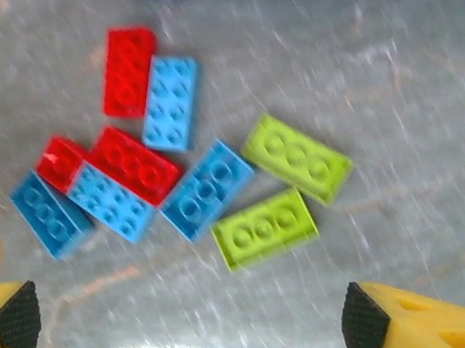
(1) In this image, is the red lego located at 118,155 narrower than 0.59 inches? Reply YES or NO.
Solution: NO
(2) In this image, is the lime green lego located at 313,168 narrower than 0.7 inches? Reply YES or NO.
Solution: NO
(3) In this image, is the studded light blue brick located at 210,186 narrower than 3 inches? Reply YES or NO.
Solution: YES
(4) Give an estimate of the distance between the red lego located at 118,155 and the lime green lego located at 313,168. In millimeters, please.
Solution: approx. 136 millimeters
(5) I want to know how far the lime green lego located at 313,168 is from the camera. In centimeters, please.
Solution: approx. 28.1 centimeters
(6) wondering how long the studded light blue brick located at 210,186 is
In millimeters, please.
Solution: approx. 63 millimeters
